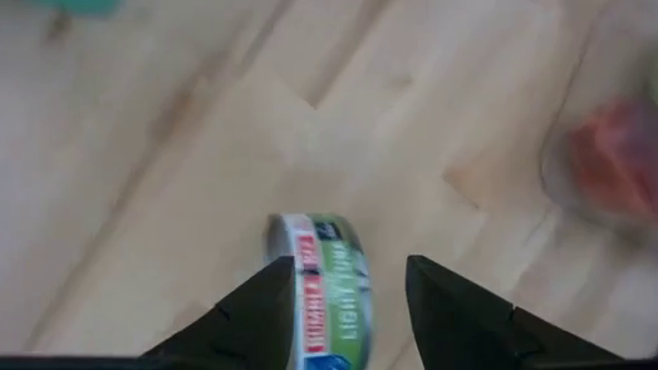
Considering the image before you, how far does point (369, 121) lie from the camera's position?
239 mm

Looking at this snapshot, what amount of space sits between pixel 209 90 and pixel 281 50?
4.5 centimetres

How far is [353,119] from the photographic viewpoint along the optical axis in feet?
0.777

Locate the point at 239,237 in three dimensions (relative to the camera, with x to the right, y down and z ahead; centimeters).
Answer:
(-5.1, 3.0, 22.7)

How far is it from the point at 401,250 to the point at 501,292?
3.14 inches

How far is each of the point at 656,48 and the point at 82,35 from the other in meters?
0.353

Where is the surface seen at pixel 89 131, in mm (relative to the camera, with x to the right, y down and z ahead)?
(-122, -28, 204)

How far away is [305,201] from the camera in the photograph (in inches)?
9.22

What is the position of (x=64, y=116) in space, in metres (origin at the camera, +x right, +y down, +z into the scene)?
(-0.133, -0.035, 0.201)

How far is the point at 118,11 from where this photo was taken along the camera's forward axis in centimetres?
20.3

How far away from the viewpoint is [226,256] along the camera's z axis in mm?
226

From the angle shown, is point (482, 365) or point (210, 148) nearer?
point (482, 365)

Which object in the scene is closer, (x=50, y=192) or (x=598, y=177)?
(x=50, y=192)

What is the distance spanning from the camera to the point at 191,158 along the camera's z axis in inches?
8.55

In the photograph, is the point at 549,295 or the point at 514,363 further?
the point at 549,295

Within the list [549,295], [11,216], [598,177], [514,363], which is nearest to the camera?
[514,363]

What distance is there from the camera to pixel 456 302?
0.078 m

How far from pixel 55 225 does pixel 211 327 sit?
18.5 centimetres

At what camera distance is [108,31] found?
203 millimetres

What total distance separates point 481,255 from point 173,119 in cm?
20.4

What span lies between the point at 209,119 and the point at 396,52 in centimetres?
11.4

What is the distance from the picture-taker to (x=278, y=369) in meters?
0.080

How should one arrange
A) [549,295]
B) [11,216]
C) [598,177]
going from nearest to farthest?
[11,216], [598,177], [549,295]
